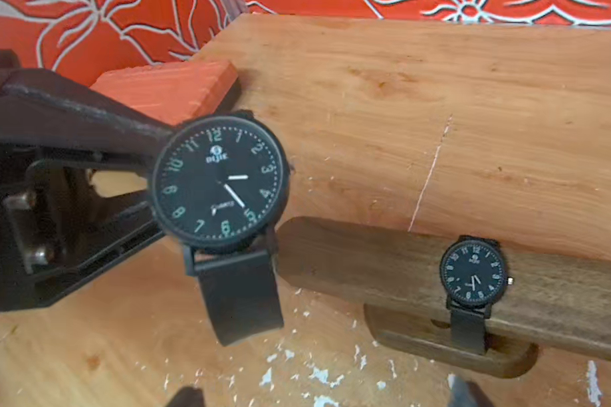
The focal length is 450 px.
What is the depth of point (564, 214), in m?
0.32
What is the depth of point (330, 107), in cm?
51.4
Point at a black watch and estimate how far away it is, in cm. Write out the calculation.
Position in the image: (473, 278)
Opposite edges: (452, 338), (486, 239)
Apparent span = √((486 - 452)² + (338 - 239)²) = 105 px
True span ≈ 5.4 cm
Depth = focal length × true span / apparent span = 450 × 5.4 / 105 = 23.1 cm
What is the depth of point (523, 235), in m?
0.32
